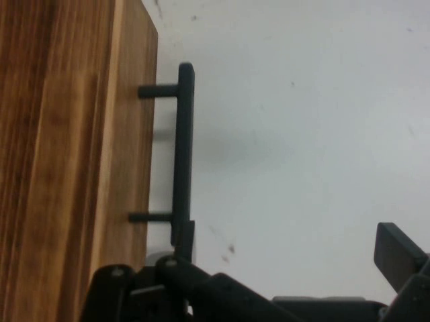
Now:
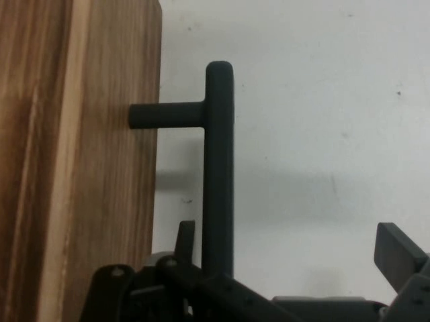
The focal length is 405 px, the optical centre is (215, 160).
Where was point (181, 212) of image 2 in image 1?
[166, 153]
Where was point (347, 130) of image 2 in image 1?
[262, 105]
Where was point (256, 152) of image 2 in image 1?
[211, 117]
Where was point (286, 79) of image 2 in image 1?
[230, 76]
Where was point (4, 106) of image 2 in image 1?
[85, 78]
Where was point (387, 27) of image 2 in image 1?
[289, 46]
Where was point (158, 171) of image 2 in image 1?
[153, 128]
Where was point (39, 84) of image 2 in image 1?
[100, 69]
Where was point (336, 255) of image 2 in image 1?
[252, 173]
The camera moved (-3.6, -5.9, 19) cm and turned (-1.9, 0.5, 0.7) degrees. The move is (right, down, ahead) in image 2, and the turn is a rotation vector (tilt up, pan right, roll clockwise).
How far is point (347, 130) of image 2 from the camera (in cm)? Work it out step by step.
In image 1: (262, 105)
Lens distortion: small
With the camera's turn undone = (262, 105) rotated by (1.9, -0.5, -0.7) degrees = (258, 91)
Disparity in x = 258 - 347 = -89 px
Pixels from centre = 258 - 215 = 43 px
Depth = (focal length * move right - pixels from centre * move ahead) / disparity = (405 * (-3.6) - 43 * 19) / (-89) = (-1458 - 817) / (-89) = -2275 / (-89) = 25.6 cm
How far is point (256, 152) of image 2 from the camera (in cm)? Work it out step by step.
In image 1: (211, 117)
Lens distortion: small
With the camera's turn undone = (211, 117) rotated by (1.9, -0.5, -0.7) degrees = (207, 103)
Disparity in x = 207 - 256 = -49 px
Pixels from centre = 207 - 215 = -8 px
Depth = (focal length * move right - pixels from centre * move ahead) / disparity = (405 * (-3.6) - (-8) * 19) / (-49) = (-1458 - (-152)) / (-49) = -1306 / (-49) = 26.7 cm
